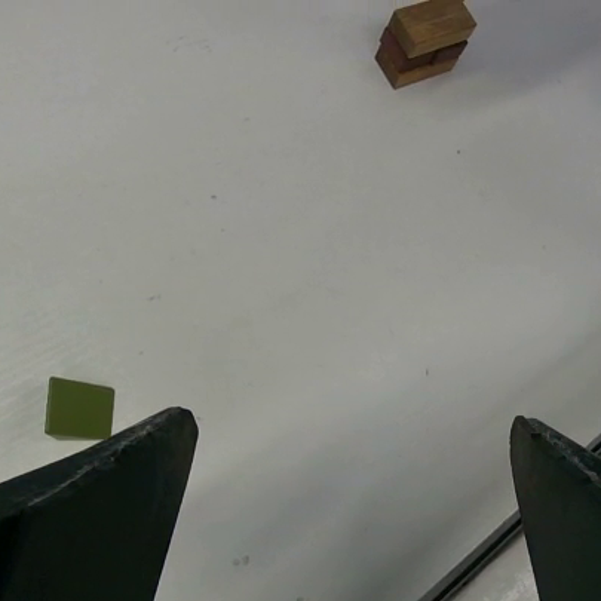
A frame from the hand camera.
Would the fingertips stop short of being level with the dark brown block at (x=420, y=64) if the gripper moved 50 centimetres the way it points?
no
So if the tan block at (x=435, y=24) were to go to where the dark brown block at (x=420, y=64) is, what's that move in the camera's left/right, up/down and forward/back? (in centimetres)
0.9 centimetres to the left, 1.7 centimetres down, 2.3 centimetres forward
